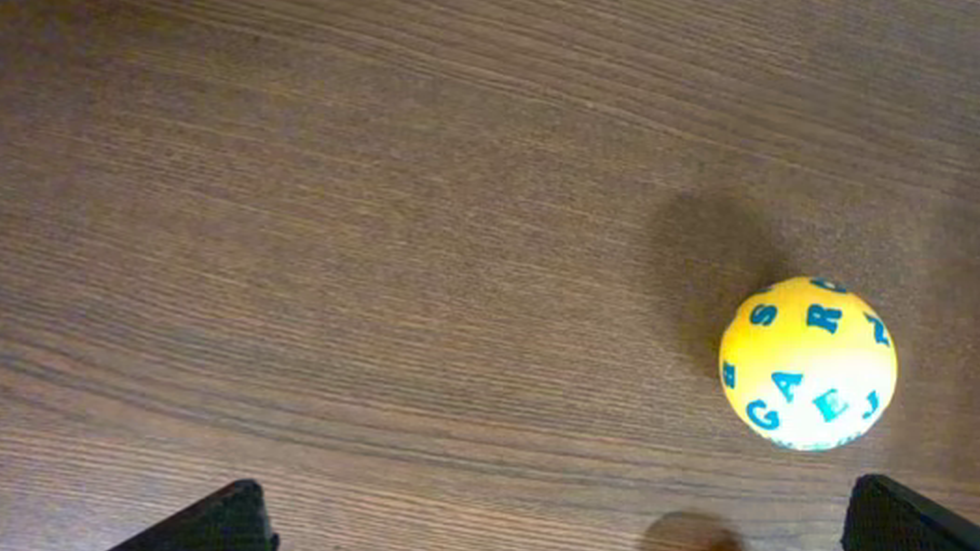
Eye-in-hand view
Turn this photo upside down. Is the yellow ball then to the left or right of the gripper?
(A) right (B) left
(B) left
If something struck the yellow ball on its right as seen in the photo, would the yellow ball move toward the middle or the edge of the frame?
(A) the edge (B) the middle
(B) the middle
